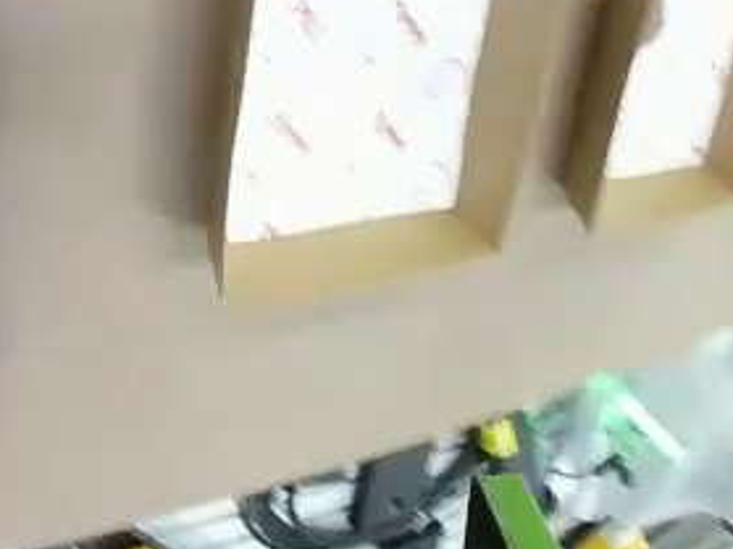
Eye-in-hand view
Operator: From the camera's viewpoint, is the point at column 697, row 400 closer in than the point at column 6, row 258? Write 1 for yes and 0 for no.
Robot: 0
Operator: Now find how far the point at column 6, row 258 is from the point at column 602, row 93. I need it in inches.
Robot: 10.2 inches
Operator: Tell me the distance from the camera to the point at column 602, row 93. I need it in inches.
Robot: 16.0 inches
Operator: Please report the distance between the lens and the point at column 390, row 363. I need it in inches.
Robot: 17.1 inches
